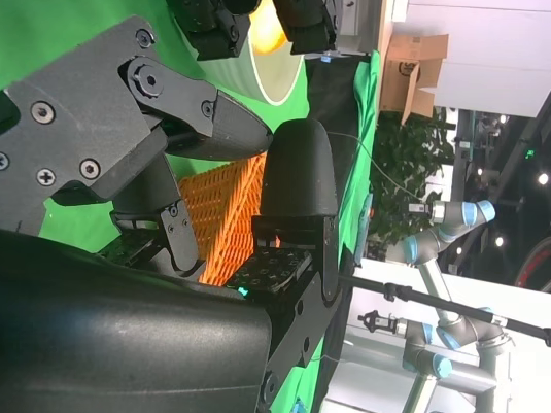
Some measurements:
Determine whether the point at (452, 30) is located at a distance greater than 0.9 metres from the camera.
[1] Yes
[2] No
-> [1]
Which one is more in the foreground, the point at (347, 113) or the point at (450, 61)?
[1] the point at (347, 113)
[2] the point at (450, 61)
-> [1]
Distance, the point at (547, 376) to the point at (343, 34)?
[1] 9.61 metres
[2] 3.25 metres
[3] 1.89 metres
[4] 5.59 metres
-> [3]
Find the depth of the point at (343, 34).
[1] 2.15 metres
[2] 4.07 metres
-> [1]
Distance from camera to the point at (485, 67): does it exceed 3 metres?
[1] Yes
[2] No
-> [2]
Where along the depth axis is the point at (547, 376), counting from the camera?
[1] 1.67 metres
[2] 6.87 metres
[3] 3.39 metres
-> [1]
